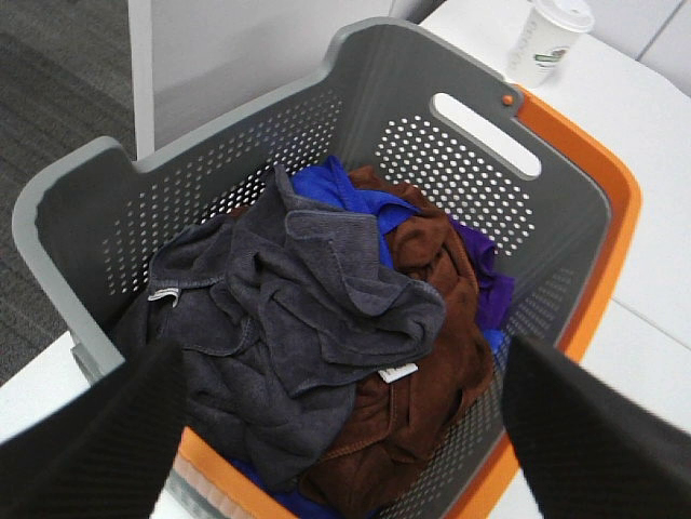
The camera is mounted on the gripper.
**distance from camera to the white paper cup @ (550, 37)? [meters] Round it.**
0.76

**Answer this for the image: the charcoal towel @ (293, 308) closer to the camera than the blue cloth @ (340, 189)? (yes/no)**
yes

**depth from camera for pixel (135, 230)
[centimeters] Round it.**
36

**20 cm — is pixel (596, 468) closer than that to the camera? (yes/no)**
yes

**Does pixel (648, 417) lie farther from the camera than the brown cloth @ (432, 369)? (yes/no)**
no

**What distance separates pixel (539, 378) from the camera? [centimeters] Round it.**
10

